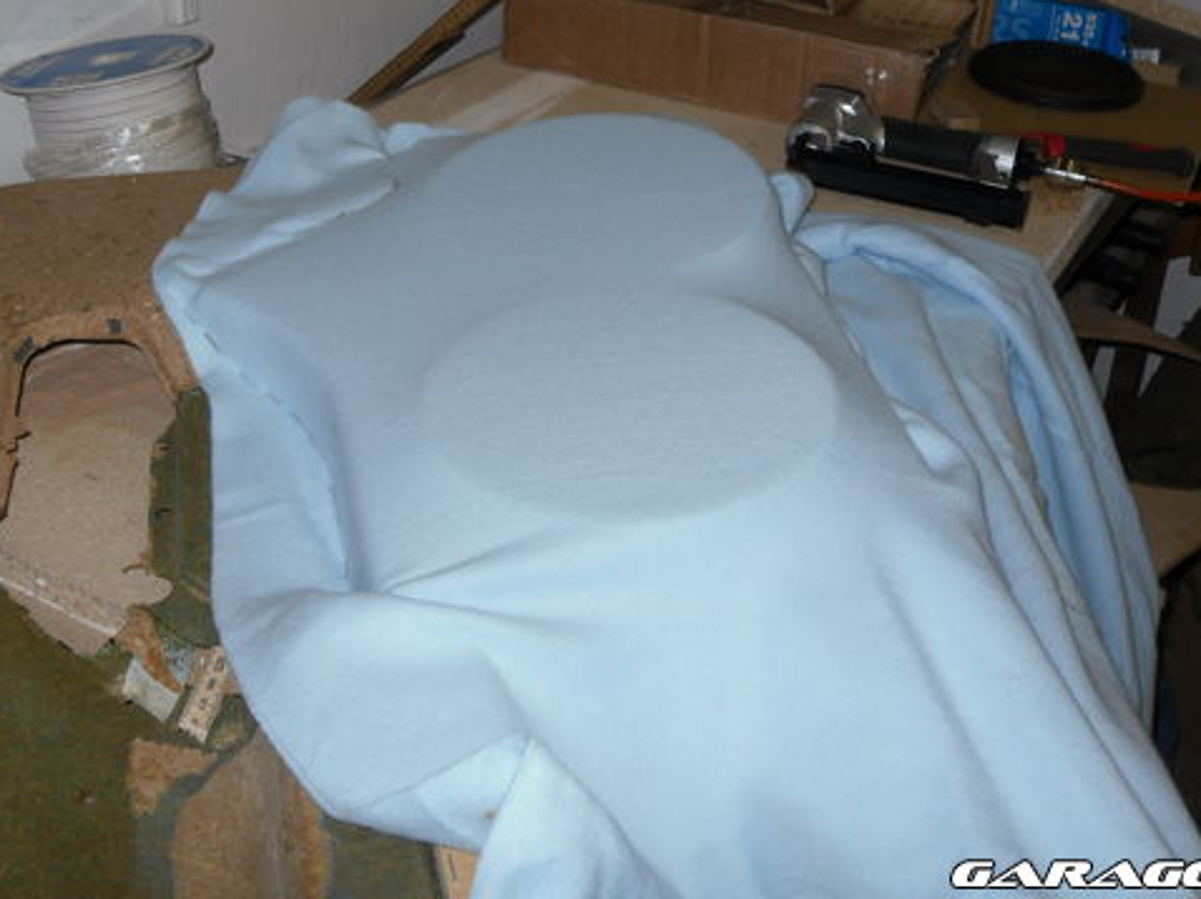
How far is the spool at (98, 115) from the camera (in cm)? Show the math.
Endpoints: (0, 77), (212, 56)
Actual size ≈ 17.0 cm
Size in the image = √((212 − 0)² + (77 − 56)²) = 213 px
Focal length ≈ 1630 px
Depth = focal length × actual size / size in the image = 1630 × 17.0 / 213 = 130.1 cm
